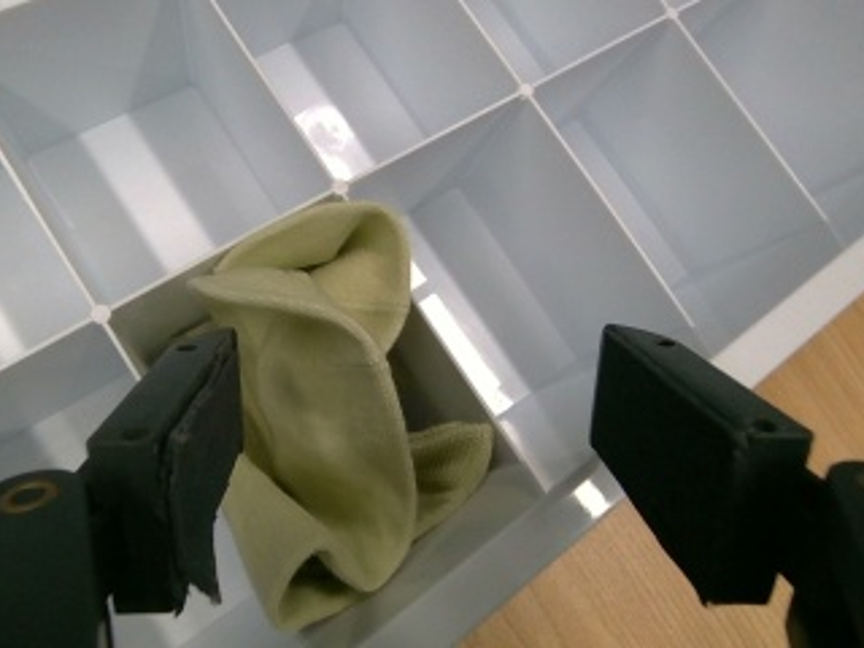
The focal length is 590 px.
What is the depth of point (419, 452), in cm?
12.7
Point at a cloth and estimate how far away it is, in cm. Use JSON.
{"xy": [346, 484], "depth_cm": 10.9}
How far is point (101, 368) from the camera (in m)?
0.14
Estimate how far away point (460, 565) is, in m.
0.10
